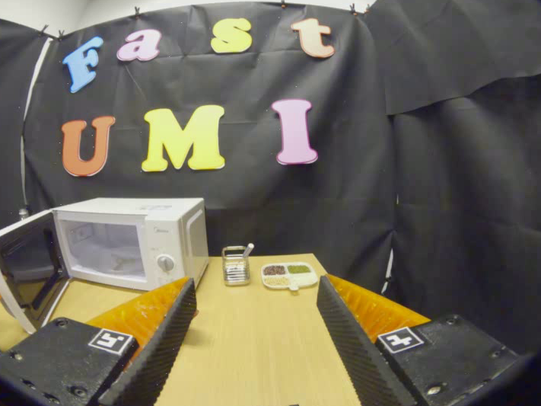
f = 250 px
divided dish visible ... YES.
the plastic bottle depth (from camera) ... No plastic bottle visible.
